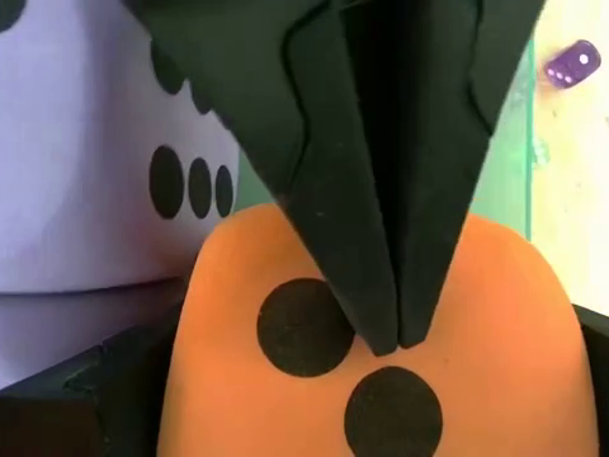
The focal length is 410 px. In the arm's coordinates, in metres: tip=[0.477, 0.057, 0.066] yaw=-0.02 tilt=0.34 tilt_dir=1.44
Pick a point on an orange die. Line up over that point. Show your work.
Orange die: pixel (300, 331)
Spot straight below the gripper: (367, 304)
Error right in the image: about -0.017 m
Error up in the image: about 0.001 m
Image right, in the arm's axes = (cos(yaw), sin(yaw)) = (cos(-0.02), sin(-0.02)) = (1.000, -0.020)
Image up, in the arm's axes = (-sin(yaw), cos(yaw)) = (0.020, 1.000)
Move = error right * image right + error up * image up = -0.017 * (1.000, -0.020) + 0.001 * (0.020, 1.000) = (-0.017, 0.001) m
New position = tip + move = (0.477, 0.057) + (-0.017, 0.001) = (0.460, 0.058) m
Length of the move = sqrt((-0.017)^2 + 0.001^2) = 0.017 m
Lined up before moving (within 0.02 m)? 0.017 < 0.02, so yes
